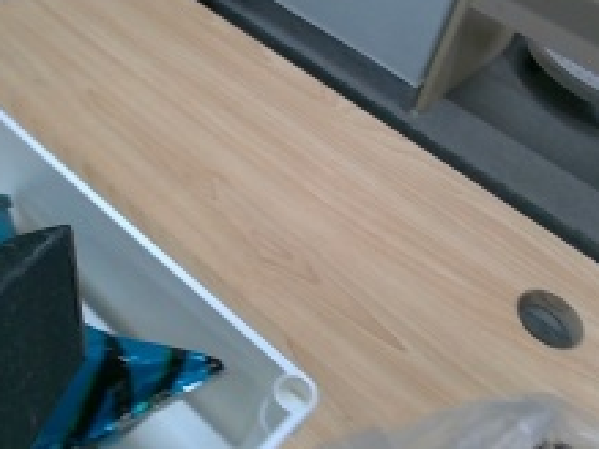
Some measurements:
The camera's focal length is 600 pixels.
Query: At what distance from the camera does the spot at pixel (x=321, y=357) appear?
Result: 0.365 m
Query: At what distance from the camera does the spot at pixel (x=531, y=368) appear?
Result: 0.392 m
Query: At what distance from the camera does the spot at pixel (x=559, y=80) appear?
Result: 1.804 m
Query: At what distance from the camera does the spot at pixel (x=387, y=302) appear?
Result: 0.404 m
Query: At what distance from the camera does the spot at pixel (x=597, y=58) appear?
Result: 1.301 m
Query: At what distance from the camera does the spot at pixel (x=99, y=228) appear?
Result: 0.311 m
